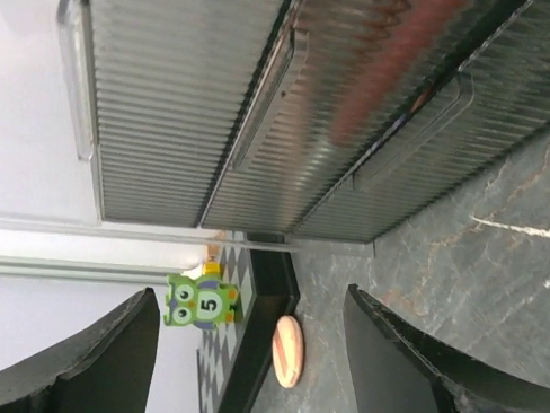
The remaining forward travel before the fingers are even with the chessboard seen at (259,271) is 17.2 cm.
